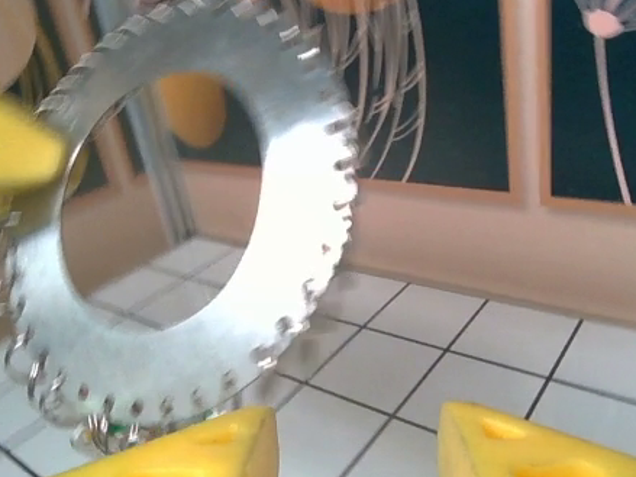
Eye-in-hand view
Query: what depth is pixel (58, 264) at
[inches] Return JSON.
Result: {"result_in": 7.8}
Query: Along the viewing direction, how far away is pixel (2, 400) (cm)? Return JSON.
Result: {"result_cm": 61.6}
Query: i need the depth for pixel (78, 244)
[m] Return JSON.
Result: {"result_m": 0.872}
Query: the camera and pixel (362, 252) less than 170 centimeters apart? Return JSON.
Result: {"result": true}
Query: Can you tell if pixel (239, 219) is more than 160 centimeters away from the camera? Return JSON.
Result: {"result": false}
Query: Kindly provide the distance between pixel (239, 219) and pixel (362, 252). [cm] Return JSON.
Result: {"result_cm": 23.8}
